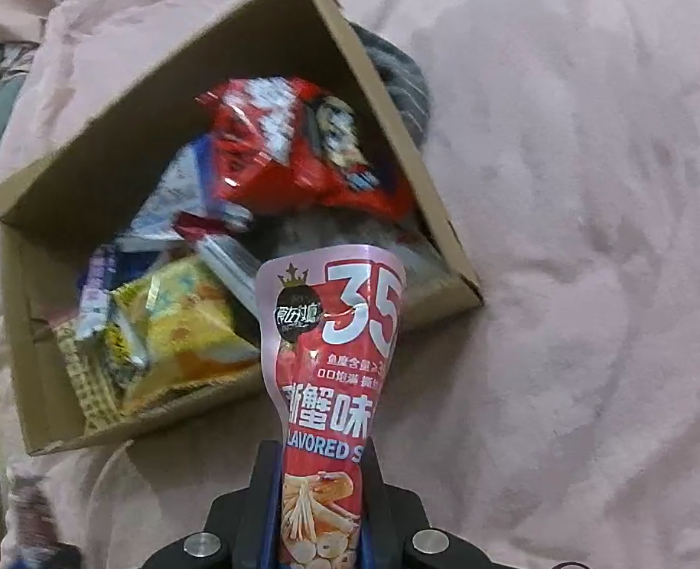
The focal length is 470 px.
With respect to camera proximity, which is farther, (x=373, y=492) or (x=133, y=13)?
(x=133, y=13)

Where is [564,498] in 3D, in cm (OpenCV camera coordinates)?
(8.9, 8.4, 16.2)

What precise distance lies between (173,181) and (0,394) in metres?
0.404

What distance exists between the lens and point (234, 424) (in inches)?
10.53

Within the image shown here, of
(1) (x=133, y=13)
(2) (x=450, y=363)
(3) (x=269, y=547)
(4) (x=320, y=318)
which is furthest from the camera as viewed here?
(1) (x=133, y=13)

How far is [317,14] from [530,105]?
0.448 ft

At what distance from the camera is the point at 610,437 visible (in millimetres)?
164

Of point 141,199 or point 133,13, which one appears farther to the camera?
point 133,13

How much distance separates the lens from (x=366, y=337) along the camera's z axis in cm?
9.9

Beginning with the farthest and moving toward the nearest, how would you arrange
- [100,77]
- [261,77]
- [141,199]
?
[100,77] → [141,199] → [261,77]

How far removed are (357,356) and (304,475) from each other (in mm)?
27

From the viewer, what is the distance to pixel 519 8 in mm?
299

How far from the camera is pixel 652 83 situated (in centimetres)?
21.9

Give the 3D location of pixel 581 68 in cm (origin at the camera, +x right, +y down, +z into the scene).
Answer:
(14.8, -14.0, 25.2)

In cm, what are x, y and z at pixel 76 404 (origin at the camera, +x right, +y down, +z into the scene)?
(-19.2, 8.1, 28.3)

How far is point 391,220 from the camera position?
0.207m

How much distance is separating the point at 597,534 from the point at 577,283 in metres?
0.116

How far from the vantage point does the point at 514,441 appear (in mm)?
188

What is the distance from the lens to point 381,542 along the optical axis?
76mm

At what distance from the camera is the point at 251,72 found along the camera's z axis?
0.261 meters

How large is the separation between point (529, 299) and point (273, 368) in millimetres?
157

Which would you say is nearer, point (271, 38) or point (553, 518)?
point (553, 518)

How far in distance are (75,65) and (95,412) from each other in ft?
2.322
